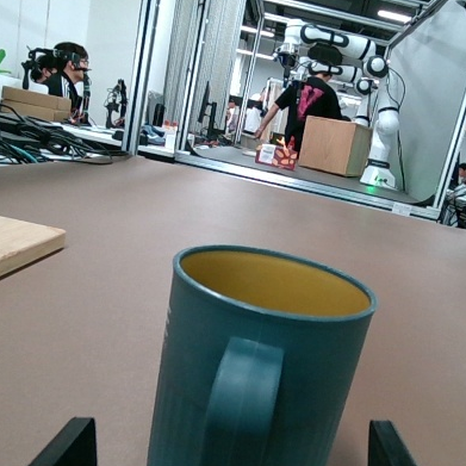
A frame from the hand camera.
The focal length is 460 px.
The lateral correction needed for the cup near (266, 329) is to the right.
